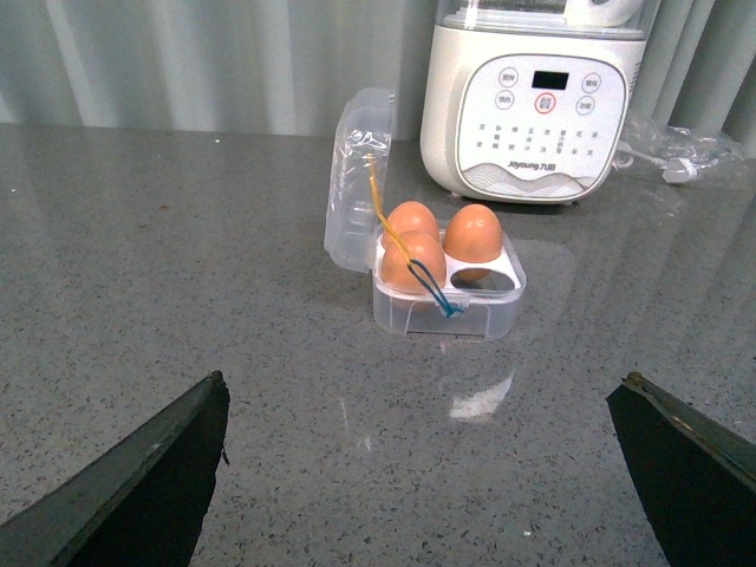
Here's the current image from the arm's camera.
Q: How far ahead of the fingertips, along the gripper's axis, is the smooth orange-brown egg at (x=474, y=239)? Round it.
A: 9 inches
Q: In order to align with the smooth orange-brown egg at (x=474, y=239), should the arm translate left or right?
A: right
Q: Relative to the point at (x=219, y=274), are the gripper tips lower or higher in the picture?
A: lower
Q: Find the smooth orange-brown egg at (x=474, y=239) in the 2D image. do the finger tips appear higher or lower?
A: lower
